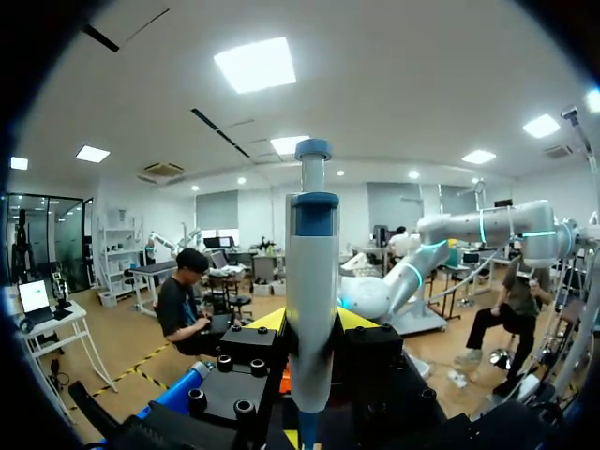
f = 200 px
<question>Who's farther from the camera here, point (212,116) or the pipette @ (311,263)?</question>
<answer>point (212,116)</answer>
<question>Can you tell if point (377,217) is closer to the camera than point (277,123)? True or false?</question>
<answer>False.</answer>
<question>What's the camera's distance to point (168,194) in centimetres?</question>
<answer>457</answer>
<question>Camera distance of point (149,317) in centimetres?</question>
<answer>218</answer>
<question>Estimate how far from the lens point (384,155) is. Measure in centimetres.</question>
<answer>342</answer>
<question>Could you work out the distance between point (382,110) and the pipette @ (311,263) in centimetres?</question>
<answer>253</answer>
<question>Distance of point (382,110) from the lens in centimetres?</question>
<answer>193</answer>
